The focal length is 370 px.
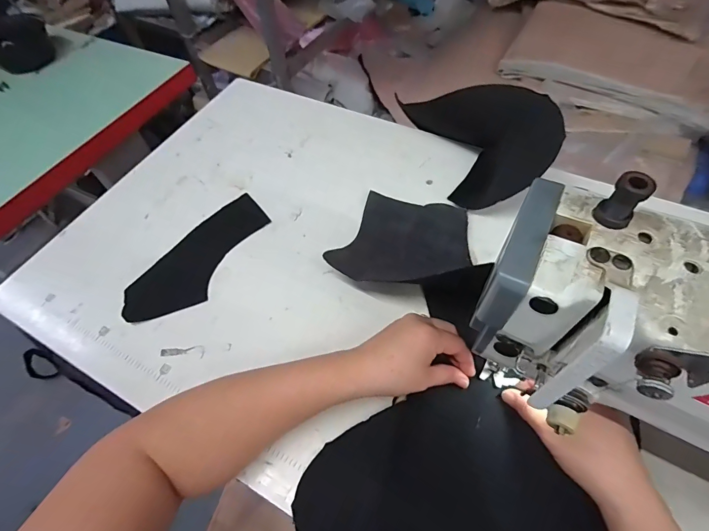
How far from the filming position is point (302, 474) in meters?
0.348

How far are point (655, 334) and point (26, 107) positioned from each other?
3.634 feet

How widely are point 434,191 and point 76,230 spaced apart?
50.4 centimetres

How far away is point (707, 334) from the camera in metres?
0.167

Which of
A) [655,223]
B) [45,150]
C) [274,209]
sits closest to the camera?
[655,223]

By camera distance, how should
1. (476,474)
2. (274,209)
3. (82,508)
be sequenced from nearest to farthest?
(82,508), (476,474), (274,209)

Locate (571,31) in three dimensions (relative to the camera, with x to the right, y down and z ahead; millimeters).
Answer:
(780, -838, 1336)

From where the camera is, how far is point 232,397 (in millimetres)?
317

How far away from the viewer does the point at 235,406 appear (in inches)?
12.22

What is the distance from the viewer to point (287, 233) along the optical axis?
19.82 inches

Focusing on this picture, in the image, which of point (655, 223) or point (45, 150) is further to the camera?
point (45, 150)

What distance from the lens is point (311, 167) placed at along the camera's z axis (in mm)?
562

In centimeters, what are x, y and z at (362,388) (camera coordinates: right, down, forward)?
(0.7, 10.9, 33.0)

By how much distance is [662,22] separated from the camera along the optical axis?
1186 mm

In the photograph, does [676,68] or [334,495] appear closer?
[334,495]

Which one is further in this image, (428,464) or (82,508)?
(428,464)

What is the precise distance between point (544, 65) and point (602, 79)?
0.182 meters

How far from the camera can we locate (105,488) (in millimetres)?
274

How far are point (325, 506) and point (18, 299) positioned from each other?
0.454 meters

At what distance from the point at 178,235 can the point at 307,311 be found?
0.715ft

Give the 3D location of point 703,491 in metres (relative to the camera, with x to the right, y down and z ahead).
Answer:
(0.304, 0.196, 0.324)

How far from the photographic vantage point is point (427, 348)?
342 mm

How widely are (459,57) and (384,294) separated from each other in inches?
58.55
